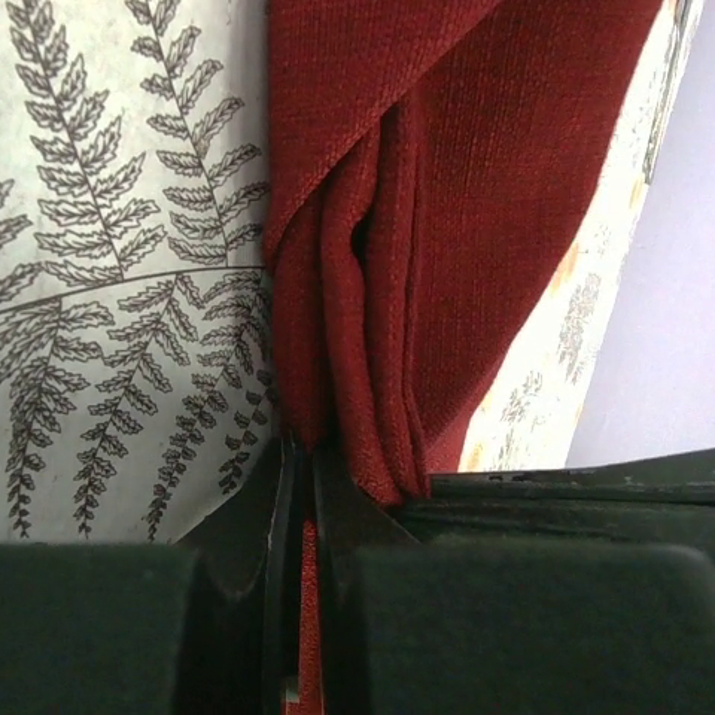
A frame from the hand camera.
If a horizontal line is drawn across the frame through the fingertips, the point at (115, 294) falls above it.
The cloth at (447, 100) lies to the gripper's right.
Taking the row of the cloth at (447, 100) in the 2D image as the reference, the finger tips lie below it.
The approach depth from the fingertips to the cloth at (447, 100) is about 4 cm.
